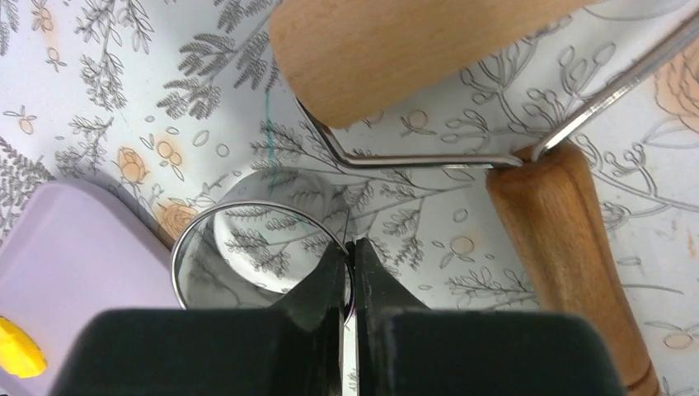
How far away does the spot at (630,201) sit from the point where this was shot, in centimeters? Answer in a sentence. The range from the camera to the spot at (630,201) is 12.0 centimetres.
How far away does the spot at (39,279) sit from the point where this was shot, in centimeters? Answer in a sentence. The range from the camera to the spot at (39,279) is 24.5 centimetres.
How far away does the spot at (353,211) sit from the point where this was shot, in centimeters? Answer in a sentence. The range from the camera to the spot at (353,211) is 15.3 centimetres.
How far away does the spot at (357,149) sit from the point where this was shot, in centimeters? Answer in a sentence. The range from the camera to the spot at (357,149) is 13.9 centimetres.
